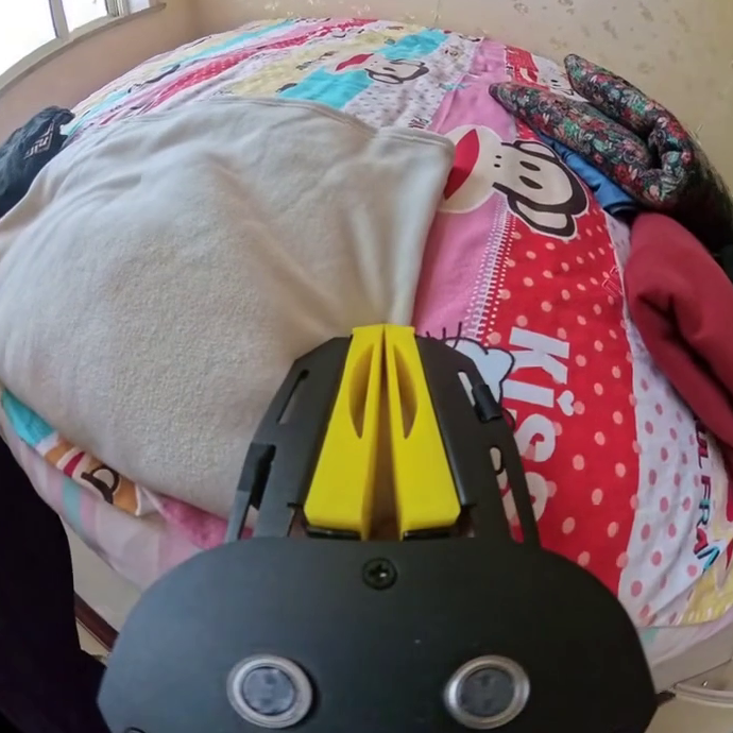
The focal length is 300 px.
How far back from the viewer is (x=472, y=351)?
13.9 centimetres

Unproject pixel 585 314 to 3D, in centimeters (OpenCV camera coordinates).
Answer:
(13.6, -3.0, 15.3)

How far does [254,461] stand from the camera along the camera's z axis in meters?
0.073

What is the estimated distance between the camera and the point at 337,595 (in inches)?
1.73

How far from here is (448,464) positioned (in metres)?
0.071

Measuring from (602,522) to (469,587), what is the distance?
112 millimetres

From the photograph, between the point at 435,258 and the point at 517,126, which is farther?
the point at 517,126

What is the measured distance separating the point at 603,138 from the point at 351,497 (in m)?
0.366

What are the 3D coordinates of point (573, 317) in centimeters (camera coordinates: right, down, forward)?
(12.4, -2.8, 15.2)

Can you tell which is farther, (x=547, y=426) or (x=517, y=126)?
(x=517, y=126)

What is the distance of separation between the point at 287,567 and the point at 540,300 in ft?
0.583

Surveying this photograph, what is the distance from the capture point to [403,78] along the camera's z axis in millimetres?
327

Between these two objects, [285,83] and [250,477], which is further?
[285,83]

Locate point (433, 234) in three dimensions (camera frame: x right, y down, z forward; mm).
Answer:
(45, -88, 184)

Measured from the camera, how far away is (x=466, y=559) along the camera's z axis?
48mm

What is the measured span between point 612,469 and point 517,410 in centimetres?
6.1

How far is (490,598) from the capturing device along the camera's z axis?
4.1 centimetres

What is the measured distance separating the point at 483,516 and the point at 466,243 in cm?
17.0

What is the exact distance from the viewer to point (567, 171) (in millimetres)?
234

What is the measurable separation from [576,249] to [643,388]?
4.50 inches

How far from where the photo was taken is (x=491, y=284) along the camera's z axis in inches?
6.31

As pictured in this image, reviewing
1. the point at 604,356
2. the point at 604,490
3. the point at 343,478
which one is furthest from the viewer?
the point at 604,356

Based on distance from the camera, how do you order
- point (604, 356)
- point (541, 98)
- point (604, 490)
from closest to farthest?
point (604, 490) → point (604, 356) → point (541, 98)
